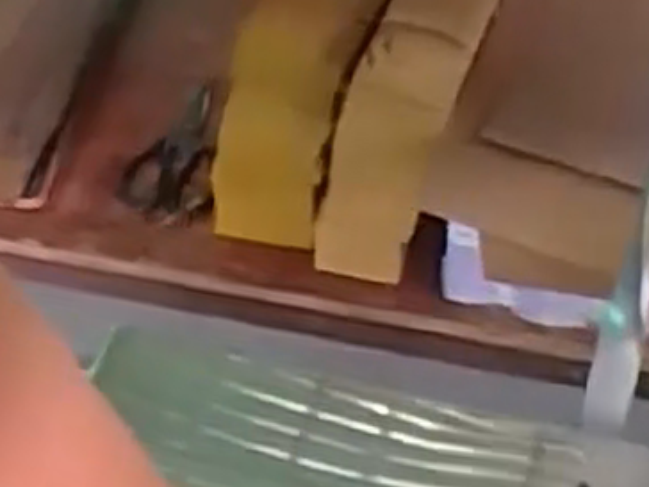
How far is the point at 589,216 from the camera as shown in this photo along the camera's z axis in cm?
94.5

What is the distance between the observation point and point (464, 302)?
1.101m

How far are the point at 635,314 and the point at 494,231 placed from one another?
1.219 feet

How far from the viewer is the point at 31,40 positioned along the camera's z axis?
1289mm

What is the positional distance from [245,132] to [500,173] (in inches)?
9.14

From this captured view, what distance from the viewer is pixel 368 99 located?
1.005m

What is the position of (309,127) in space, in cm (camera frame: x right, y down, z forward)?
(-1.3, -9.4, 106.4)

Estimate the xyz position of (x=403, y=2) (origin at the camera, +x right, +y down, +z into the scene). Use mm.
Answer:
(62, -188, 1027)

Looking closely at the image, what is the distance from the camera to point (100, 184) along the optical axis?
47.57 inches

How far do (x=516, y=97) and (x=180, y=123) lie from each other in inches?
13.37

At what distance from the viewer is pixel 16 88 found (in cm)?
128.0

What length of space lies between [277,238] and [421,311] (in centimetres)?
14.3

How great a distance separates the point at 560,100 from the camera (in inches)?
41.40

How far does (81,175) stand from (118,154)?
0.140 ft

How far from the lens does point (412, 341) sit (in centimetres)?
111.0

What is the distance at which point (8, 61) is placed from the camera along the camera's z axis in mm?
1283

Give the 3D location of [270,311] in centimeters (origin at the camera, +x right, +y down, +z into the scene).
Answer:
(-4.7, 5.7, 112.9)
